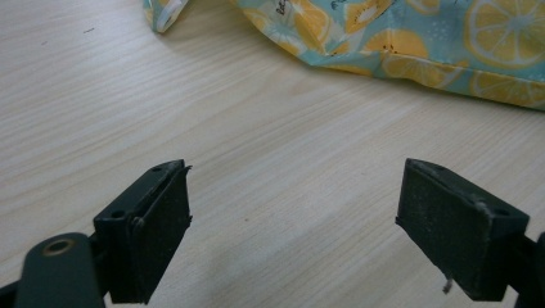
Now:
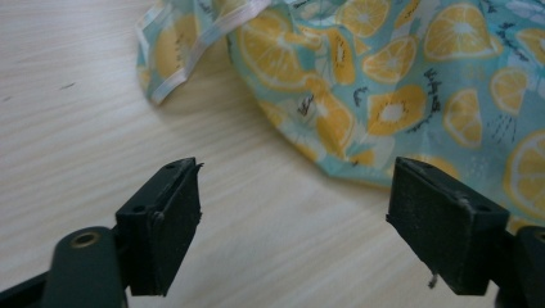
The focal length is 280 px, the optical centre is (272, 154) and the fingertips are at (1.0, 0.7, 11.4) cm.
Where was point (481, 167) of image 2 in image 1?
[443, 30]
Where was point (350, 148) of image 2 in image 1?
[329, 44]
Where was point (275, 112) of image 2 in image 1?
[258, 16]
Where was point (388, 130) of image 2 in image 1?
[363, 25]
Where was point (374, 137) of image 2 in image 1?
[351, 34]
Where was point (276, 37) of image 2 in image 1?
out of view
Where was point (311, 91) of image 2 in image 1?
out of view
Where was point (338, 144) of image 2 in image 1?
[317, 39]
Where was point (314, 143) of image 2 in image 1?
[295, 40]
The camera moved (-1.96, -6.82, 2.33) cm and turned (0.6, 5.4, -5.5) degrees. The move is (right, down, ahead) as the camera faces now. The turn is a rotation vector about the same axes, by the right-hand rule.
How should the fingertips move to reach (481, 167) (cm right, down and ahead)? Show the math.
Match in image 1: (443, 30)
Lens distortion: small
With the camera's turn undone = (443, 30) rotated by (-0.6, -5.4, 5.5) degrees = (418, 55)
Parallax in y = 55 - 167 = -112 px
Pixels from centre = 55 - 154 = -99 px
Depth = (focal length × move down - pixels from centre × move ahead) / parallax = (280 × (-6.82) - (-99) × 2.33) / (-112) = (-1909.6 - (-230.67)) / (-112) = -1678.93 / (-112) = 15.0 cm
Right of the camera = (x - centre x) × depth / focal length = (481 - 272) × 15.0 / 280 = 11.2 cm
Down from the camera = (y - centre y) × depth / focal length = (167 - 154) × 15.0 / 280 = 0.7 cm
From the fingertips = (right, down, depth) - fingertips = (11.2, 0.7, 15.0) - (1.0, 0.7, 11.4) = (10.2, 0.0, 3.6) cm
Between the fingers? no
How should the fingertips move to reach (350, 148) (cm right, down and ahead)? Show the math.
Match in image 1: (329, 44)
Lens distortion: small
With the camera's turn undone = (329, 44) rotated by (-0.6, -5.4, 5.5) degrees = (312, 54)
Parallax in y = 54 - 148 = -94 px
Pixels from centre = 54 - 154 = -100 px
Depth = (focal length × move down - pixels from centre × move ahead) / parallax = (280 × (-6.82) - (-100) × 2.33) / (-94) = (-1909.6 - (-233)) / (-94) = -1676.6 / (-94) = 17.8 cm
Right of the camera = (x - centre x) × depth / focal length = (350 - 272) × 17.8 / 280 = 5.0 cm
Down from the camera = (y - centre y) × depth / focal length = (148 - 154) × 17.8 / 280 = -0.4 cm
From the fingertips = (right, down, depth) - fingertips = (5.0, -0.4, 17.8) - (1.0, 0.7, 11.4) = (4.0, -1.1, 6.4) cm
Between the fingers? no
